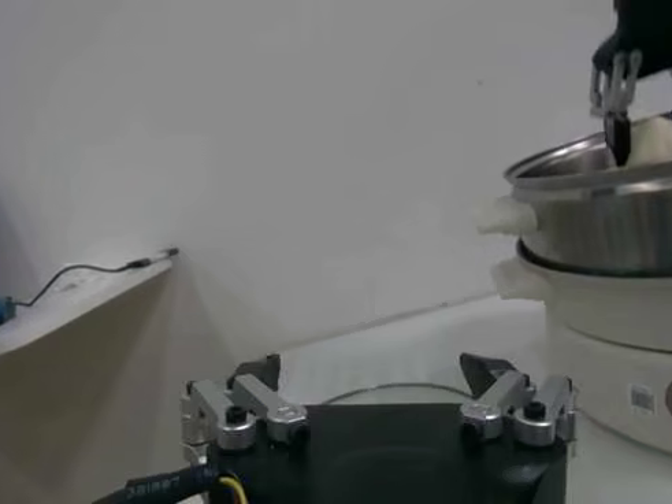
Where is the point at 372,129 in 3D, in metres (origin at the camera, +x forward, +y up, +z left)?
(0.691, 0.188, -0.057)

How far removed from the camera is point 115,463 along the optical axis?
3.010 ft

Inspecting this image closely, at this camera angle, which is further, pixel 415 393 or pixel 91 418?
pixel 91 418

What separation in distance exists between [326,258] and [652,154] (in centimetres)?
47.6

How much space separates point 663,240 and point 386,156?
0.473 m

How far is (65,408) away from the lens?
2.959 feet

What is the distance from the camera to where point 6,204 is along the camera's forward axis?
2.673ft

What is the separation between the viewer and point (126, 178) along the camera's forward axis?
769mm

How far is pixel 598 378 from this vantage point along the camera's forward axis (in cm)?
33.2

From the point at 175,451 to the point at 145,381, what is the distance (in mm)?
157

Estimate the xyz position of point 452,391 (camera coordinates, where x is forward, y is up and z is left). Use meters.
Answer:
(0.491, -0.153, -0.129)

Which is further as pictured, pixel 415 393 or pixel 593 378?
pixel 415 393

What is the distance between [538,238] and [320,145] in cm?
43.0

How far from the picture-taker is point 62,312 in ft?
1.777

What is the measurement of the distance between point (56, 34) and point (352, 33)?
1.562 feet

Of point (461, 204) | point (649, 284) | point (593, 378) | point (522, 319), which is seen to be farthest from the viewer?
point (461, 204)

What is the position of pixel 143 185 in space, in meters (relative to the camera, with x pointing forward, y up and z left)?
(0.768, 0.112, 0.326)

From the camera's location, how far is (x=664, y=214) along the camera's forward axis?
25.6 centimetres

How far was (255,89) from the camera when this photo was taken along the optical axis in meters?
0.703

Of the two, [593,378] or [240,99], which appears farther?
[240,99]

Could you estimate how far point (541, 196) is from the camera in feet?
1.080

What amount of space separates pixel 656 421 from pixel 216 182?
2.143 ft

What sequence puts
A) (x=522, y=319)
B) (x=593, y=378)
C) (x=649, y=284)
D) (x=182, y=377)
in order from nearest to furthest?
(x=649, y=284) → (x=593, y=378) → (x=522, y=319) → (x=182, y=377)
